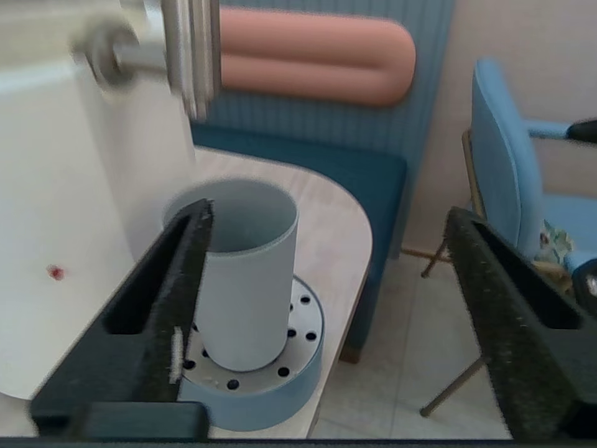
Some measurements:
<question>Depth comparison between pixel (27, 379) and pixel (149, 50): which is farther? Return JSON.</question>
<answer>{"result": "pixel (27, 379)"}</answer>
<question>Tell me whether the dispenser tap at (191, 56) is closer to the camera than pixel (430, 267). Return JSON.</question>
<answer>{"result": true}</answer>
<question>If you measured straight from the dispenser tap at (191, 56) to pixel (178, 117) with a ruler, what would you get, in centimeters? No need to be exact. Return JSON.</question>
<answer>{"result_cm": 9}</answer>
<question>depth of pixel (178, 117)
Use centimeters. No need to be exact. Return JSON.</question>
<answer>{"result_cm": 27}</answer>
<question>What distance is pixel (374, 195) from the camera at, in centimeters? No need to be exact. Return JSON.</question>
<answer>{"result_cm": 110}</answer>
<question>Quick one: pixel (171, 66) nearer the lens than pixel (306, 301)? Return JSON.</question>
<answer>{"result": true}</answer>
